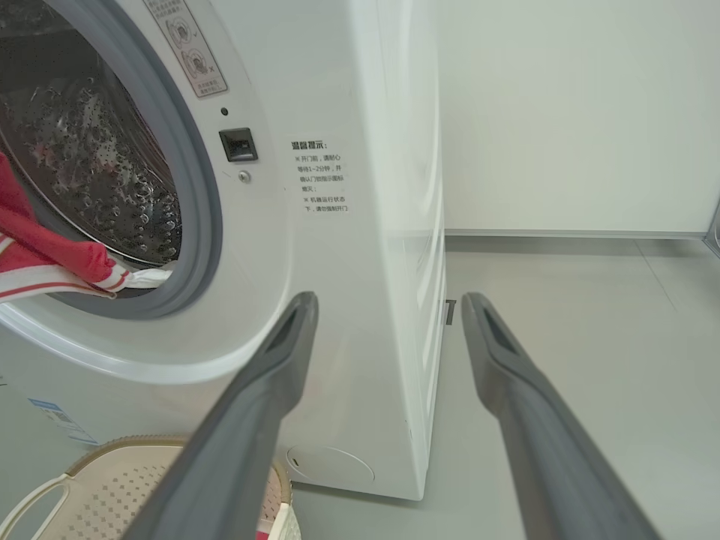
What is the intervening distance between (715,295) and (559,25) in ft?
1.930

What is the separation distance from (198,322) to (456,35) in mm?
637

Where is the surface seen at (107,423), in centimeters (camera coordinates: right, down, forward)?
(-33.9, 20.5, 48.3)

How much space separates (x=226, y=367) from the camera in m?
0.355

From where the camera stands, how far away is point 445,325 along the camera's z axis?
721 millimetres

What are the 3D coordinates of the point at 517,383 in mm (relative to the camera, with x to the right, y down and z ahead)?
(34, 25, 77)

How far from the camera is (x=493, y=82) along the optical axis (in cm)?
68.0

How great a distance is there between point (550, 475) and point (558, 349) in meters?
0.657

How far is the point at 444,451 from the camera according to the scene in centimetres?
49.7

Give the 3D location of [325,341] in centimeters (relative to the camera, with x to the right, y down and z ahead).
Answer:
(-2.9, 5.9, 30.3)

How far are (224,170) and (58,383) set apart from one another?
0.401 meters

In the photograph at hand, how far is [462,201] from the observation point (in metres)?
0.822

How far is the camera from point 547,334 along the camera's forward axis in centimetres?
65.8

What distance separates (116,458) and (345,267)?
39.8 centimetres

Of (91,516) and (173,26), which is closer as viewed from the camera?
(173,26)

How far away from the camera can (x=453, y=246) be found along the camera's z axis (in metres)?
0.952

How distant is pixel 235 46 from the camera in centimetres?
19.9

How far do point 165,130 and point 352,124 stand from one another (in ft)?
0.430

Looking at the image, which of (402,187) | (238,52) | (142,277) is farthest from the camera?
(142,277)

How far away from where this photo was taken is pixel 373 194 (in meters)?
0.225

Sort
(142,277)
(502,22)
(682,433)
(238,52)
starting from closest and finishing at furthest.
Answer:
(238,52), (142,277), (682,433), (502,22)

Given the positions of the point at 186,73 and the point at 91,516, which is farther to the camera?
the point at 91,516

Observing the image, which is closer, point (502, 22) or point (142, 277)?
point (142, 277)
